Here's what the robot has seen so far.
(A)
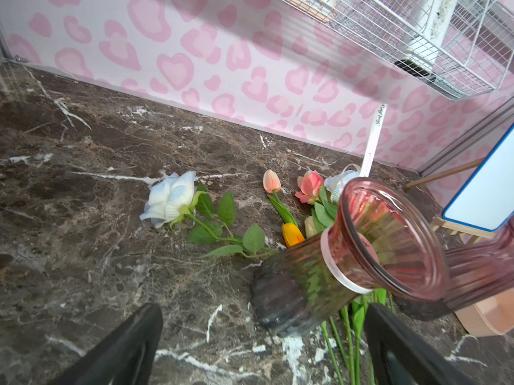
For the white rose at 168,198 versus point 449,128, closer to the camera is the white rose at 168,198.
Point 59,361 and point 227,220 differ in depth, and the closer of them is point 59,361.
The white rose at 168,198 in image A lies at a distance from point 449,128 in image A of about 85.5 centimetres.
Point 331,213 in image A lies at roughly 40.7 centimetres from the camera.
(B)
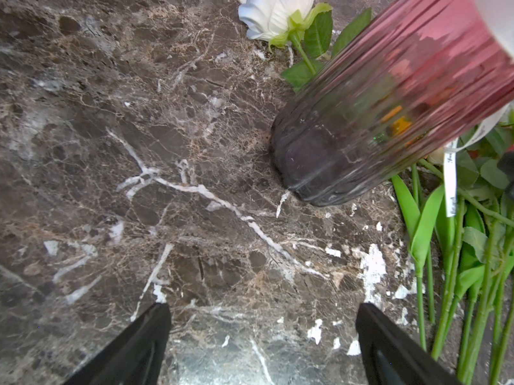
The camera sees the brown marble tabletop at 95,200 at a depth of 16.8 centimetres.
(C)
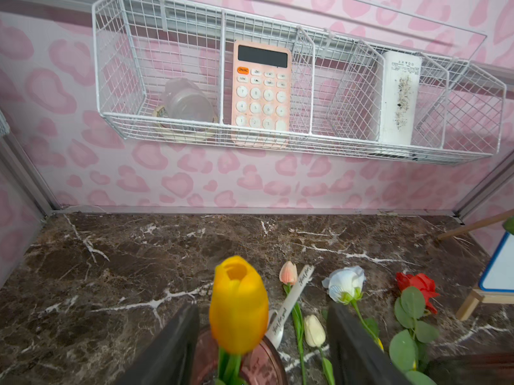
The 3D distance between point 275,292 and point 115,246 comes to 34.4 centimetres.
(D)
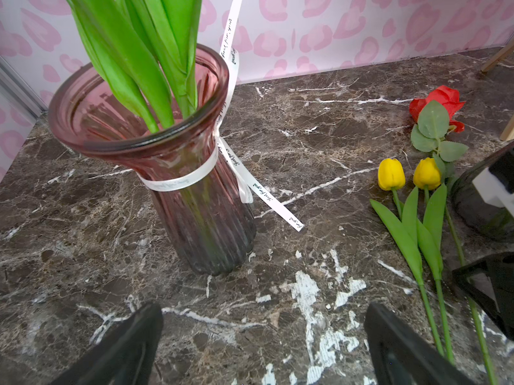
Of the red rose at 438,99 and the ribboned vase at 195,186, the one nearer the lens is the ribboned vase.
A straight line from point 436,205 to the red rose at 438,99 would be 18.1 centimetres long.
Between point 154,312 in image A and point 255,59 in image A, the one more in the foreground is point 154,312 in image A.
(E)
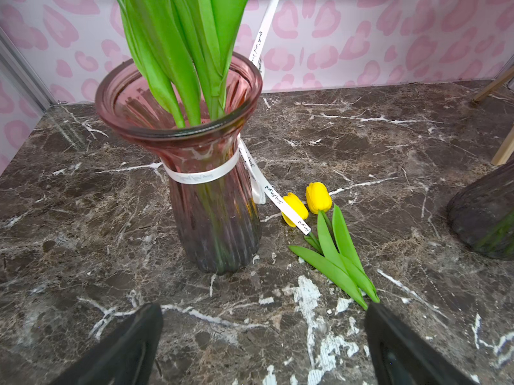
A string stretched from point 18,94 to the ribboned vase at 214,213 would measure 55.0 centimetres.
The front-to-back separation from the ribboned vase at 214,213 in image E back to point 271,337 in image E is 5.5 centimetres.
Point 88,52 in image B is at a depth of 18.9 centimetres.
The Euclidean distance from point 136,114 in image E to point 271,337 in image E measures 24.3 centimetres.
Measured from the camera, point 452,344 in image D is 22.3 centimetres away.
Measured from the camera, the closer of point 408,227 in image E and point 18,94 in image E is point 408,227 in image E.
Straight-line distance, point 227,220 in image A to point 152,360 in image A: 23.9 centimetres.
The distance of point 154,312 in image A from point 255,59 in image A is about 47.3 centimetres.
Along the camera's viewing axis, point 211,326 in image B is 17.2 centimetres out.
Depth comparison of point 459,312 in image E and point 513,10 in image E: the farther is point 513,10 in image E.
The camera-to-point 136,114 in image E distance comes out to 14.6 centimetres.
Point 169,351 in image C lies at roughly 6.6 centimetres from the camera.
